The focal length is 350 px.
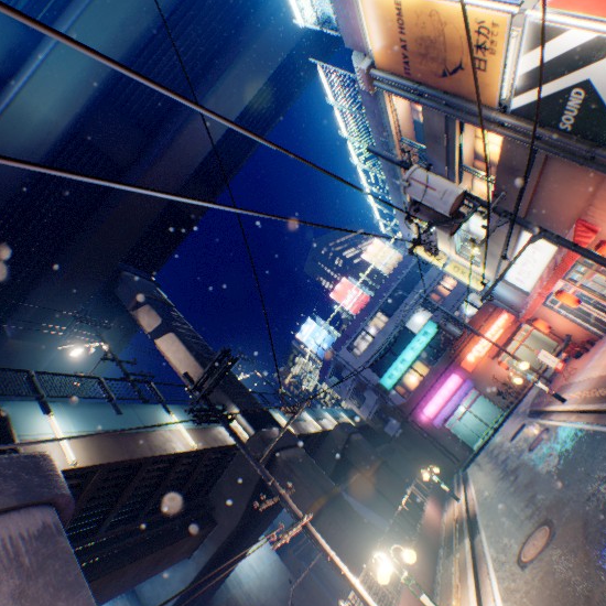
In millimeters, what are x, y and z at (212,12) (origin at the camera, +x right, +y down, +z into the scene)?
(-5242, -16860, 20421)

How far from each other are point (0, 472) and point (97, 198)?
19058 millimetres

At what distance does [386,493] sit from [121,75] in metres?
32.7

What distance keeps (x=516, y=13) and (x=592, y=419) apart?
11.7 metres

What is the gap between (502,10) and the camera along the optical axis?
7.29 meters

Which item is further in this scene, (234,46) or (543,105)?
(234,46)

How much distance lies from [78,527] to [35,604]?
688cm

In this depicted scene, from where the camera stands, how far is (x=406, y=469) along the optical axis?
62.7m

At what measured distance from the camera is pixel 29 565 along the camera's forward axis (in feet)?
21.4

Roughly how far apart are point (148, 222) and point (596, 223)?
23.7 metres

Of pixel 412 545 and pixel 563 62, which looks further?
pixel 412 545

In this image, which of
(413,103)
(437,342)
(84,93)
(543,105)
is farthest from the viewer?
(437,342)

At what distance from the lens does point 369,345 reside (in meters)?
35.4

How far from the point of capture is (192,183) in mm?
25892

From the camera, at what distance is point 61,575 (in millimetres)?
6713

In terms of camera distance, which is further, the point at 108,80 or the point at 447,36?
the point at 108,80

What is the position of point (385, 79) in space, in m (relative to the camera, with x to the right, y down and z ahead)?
(2.72, -7.36, 11.46)

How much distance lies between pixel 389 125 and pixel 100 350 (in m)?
24.2

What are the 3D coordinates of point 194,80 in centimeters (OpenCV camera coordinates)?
(-675, -1390, 2210)

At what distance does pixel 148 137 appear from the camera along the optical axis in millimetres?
21836

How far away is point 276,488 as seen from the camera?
9.72 m

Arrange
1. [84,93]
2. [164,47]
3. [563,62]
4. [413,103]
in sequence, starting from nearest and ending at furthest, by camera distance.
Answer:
[563,62], [413,103], [84,93], [164,47]

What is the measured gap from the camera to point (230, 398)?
19.3 meters
